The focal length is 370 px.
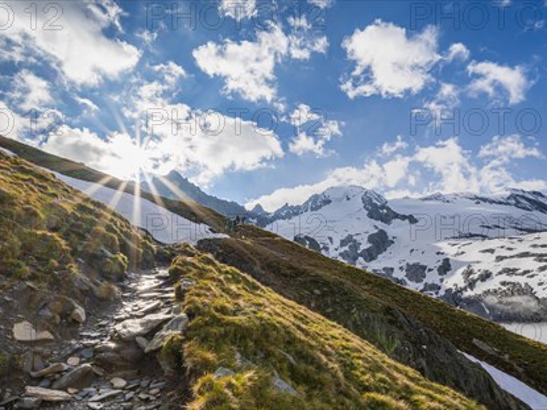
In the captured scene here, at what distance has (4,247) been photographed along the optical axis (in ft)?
47.6

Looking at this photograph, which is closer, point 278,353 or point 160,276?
point 278,353

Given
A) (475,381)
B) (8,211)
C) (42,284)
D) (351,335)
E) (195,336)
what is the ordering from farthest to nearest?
(475,381), (351,335), (8,211), (42,284), (195,336)

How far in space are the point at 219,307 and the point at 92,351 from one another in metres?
4.58

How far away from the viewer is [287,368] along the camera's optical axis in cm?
1201

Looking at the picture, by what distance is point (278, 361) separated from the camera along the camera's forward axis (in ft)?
39.6

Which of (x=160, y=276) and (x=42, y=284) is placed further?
(x=160, y=276)

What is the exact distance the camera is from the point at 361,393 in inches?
493

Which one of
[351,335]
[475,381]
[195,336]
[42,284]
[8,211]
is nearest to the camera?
[195,336]

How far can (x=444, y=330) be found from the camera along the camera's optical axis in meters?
36.7

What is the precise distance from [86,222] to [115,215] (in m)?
6.76

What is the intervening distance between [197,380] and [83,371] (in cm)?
326

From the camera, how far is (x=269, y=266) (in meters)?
36.3

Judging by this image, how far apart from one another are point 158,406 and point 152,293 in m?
9.16

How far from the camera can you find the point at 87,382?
10016 mm

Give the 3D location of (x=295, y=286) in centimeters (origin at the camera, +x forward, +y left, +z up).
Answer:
(3286, -201, -734)

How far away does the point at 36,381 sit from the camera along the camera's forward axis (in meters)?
9.73

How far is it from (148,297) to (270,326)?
6.70 m

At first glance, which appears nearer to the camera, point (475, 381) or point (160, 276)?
point (160, 276)

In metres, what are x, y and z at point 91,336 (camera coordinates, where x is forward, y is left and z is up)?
(12.44, 6.15, -4.46)

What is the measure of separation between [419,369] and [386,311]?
18.8 ft

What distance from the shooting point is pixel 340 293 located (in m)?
32.5

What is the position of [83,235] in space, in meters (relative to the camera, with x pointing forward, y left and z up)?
(20.32, 10.48, -1.69)
